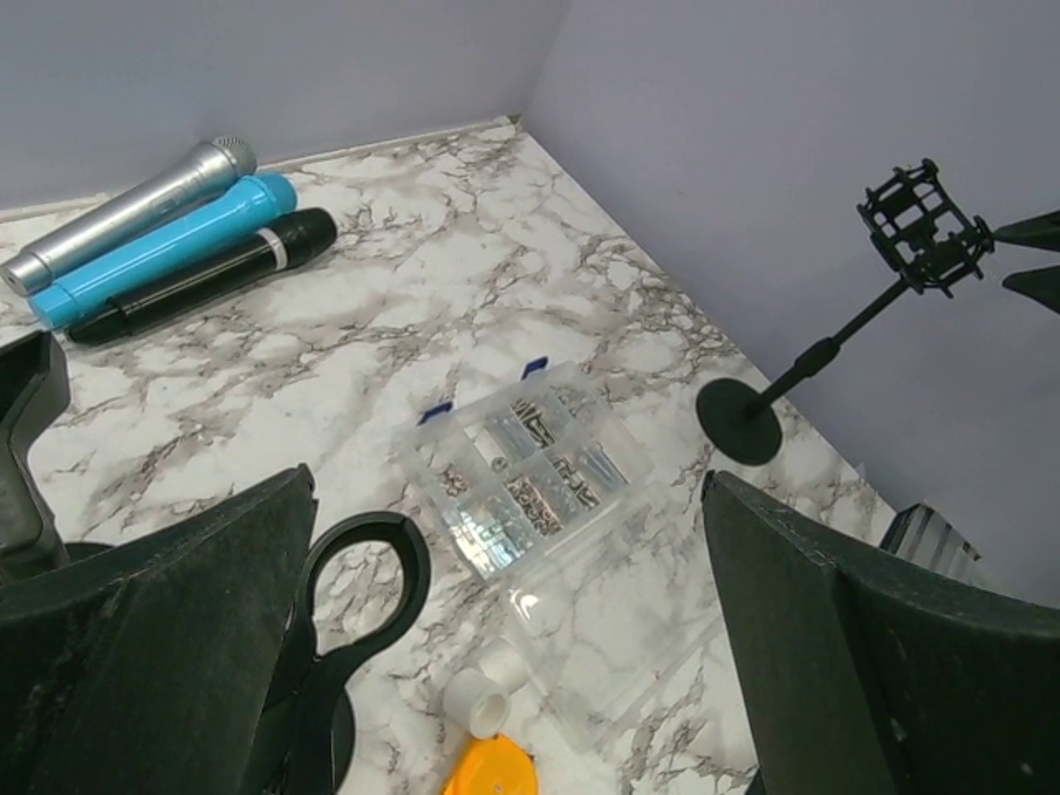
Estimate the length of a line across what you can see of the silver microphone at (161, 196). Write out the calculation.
True size ≈ 23.0 cm
Endpoints: (11, 285), (248, 146)
Size in the image = √((248 - 11)² + (285 - 146)²) = 275 px
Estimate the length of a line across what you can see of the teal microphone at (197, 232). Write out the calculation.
True size ≈ 23.0 cm
Endpoints: (40, 319), (288, 183)
Size in the image = √((288 - 40)² + (319 - 183)²) = 283 px
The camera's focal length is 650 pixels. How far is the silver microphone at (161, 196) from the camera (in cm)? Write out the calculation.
Distance = focal length × true size / size in the image = 650 × 23.0 / 275 = 54.4 cm
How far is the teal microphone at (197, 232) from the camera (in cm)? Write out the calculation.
Distance = focal length × true size / size in the image = 650 × 23.0 / 283 = 52.8 cm
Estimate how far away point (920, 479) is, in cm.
78.6
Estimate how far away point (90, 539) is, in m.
0.408
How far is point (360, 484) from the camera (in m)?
0.506
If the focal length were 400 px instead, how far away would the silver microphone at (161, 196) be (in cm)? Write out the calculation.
Distance = focal length × true size / size in the image = 400 × 23.0 / 275 = 33.5 cm
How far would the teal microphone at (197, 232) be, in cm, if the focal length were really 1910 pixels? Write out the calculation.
Distance = focal length × true size / size in the image = 1910 × 23.0 / 283 = 155.2 cm
